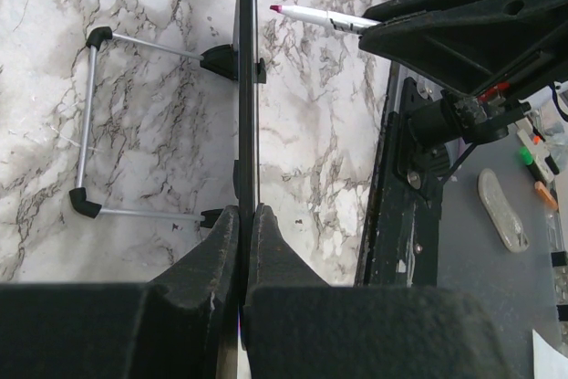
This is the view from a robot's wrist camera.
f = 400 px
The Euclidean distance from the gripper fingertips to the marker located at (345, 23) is 15 cm.
